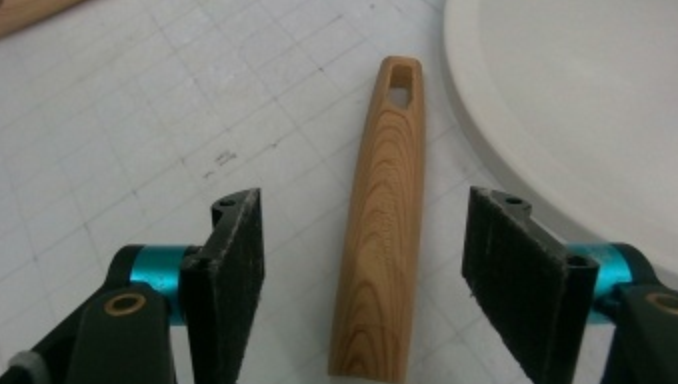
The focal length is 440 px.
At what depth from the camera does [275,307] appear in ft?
0.483

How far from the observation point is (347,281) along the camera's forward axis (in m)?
0.125

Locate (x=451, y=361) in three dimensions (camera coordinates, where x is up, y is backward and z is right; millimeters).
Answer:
(-51, -132, 34)

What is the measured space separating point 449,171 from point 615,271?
87 millimetres

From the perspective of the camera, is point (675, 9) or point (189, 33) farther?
point (189, 33)

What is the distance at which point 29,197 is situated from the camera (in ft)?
0.611

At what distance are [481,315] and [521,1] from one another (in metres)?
0.120

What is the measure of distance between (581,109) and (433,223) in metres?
0.062

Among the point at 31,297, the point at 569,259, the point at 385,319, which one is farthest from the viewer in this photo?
the point at 31,297

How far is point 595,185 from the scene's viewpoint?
137 millimetres

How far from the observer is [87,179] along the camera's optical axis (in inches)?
7.29

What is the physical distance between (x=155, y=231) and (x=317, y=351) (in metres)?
0.080

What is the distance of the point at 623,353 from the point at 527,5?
5.72 inches

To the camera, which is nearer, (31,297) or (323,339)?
(323,339)

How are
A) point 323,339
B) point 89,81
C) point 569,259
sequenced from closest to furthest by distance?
point 569,259 < point 323,339 < point 89,81

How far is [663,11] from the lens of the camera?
15.9 centimetres

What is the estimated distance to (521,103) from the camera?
153 mm

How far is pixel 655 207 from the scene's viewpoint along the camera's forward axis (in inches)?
5.14

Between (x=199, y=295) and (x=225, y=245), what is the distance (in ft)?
0.035

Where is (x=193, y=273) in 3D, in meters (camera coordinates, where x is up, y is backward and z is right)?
(-0.013, -0.069, -0.024)

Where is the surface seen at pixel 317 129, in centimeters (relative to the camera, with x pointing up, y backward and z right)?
(2.5, -17.6, -0.9)

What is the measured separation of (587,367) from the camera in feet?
0.411
